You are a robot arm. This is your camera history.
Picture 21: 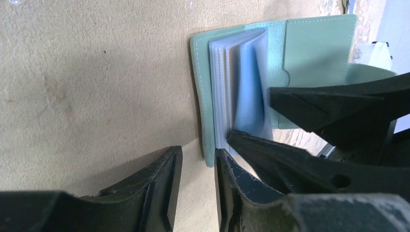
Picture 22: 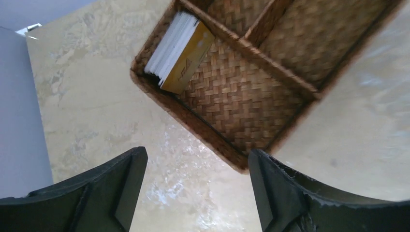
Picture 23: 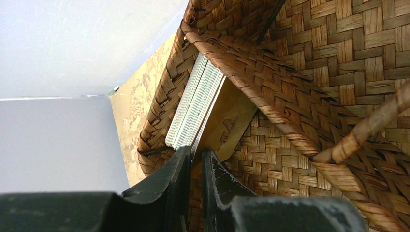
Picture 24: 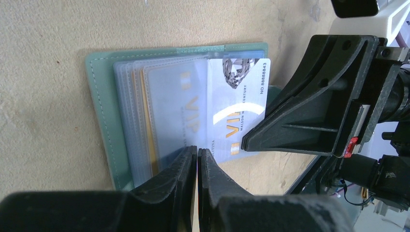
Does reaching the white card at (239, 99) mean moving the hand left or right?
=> right
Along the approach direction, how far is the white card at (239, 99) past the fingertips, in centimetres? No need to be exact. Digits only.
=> 4
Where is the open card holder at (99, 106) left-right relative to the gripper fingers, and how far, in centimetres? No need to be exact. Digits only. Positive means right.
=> -6
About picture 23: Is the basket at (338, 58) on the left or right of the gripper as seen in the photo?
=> right
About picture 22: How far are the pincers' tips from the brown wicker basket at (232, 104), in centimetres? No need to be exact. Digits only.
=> 16
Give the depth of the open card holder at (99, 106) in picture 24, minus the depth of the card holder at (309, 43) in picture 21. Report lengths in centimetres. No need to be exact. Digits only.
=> -6
